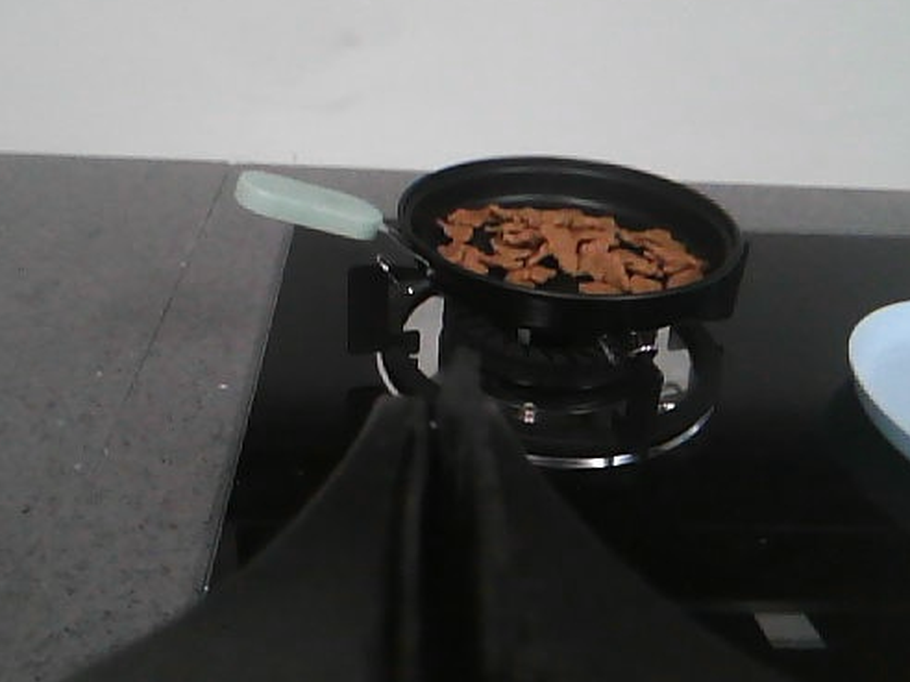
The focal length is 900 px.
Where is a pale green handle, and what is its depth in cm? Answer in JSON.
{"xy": [309, 204], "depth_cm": 38.2}
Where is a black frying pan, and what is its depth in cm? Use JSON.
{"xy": [568, 243], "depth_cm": 44.3}
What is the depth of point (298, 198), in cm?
38.0
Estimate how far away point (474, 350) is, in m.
0.437
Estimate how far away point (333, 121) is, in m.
0.696
